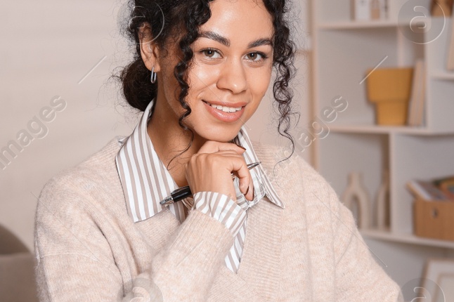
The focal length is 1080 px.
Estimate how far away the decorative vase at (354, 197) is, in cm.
442.2
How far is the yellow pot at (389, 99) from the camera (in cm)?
427.0
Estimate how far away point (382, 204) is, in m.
4.406
